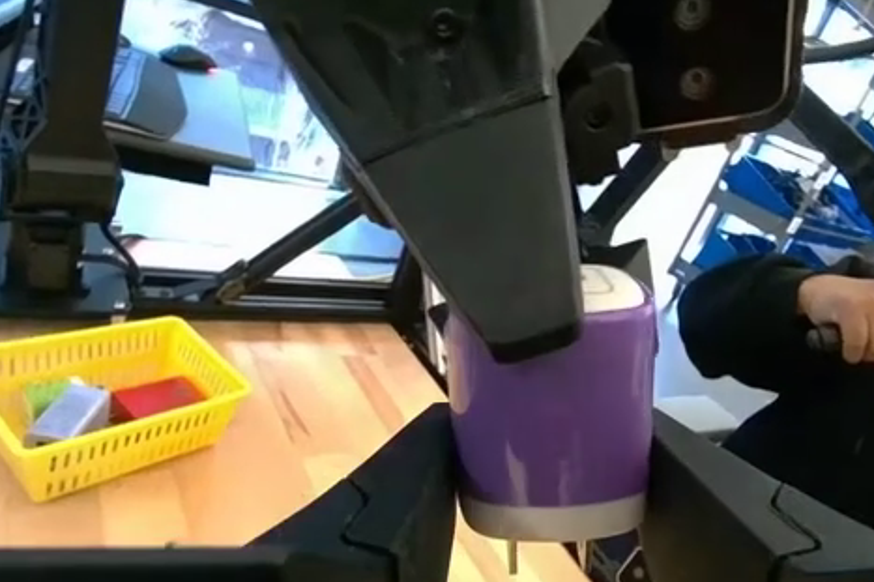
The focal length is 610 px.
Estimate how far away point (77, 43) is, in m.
0.419
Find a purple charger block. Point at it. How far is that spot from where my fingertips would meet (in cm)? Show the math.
Where the fingertips would meet: pixel (540, 432), depth ≈ 11.0 cm
Purple charger block: pixel (551, 412), depth ≈ 7.8 cm
Forward = object depth − fingertip depth = 7.8 − 11.0 = -3.2 cm
Right of the fingertips ≈ -0.2 cm
Down from the fingertips ≈ -0.8 cm
Straight-line distance = √(forward² + right² + down²) = √((-3.2)² + (-0.2)² + (-0.8)²) = 3.3 cm
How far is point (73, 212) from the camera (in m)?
0.493
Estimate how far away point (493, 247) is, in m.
0.077
